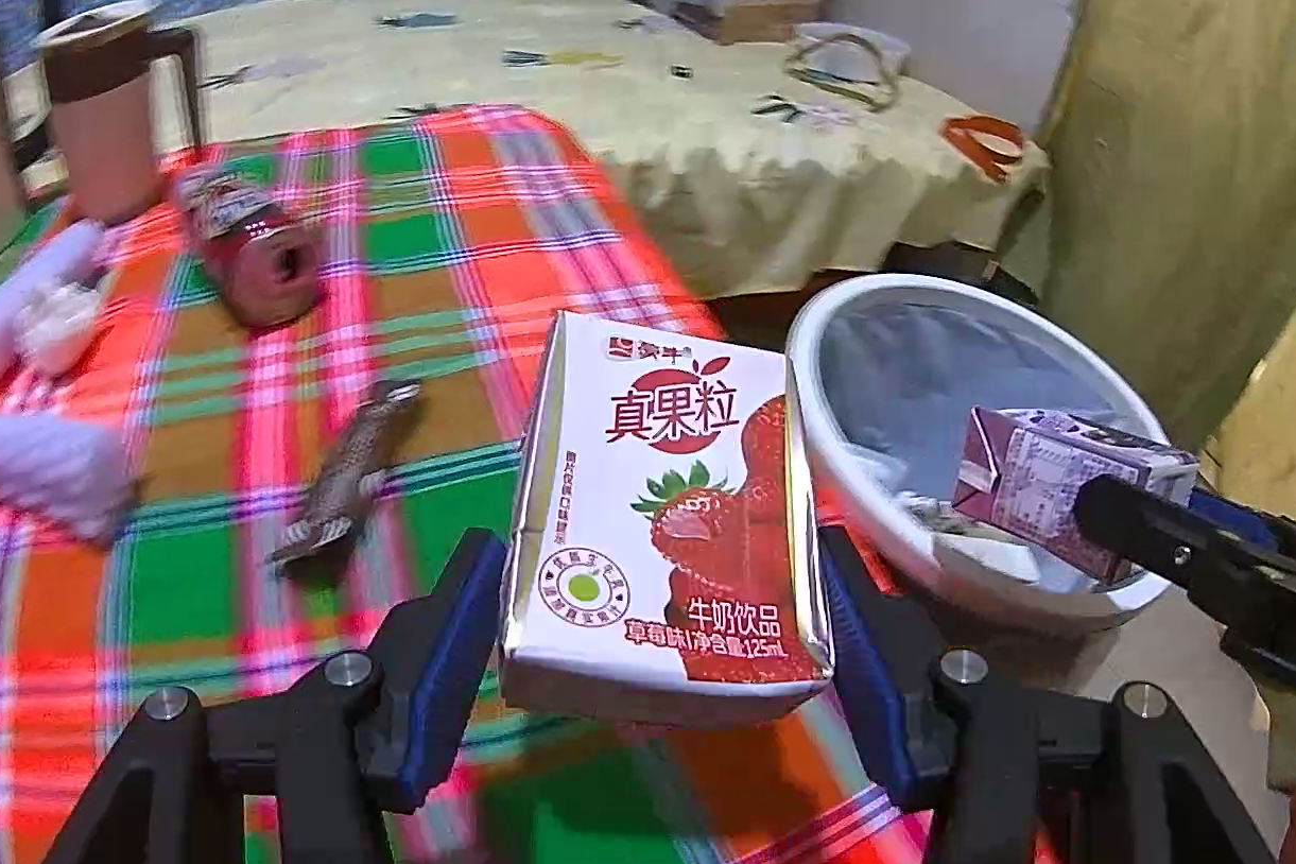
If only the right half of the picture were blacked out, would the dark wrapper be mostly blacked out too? no
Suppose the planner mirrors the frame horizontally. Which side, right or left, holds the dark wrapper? right
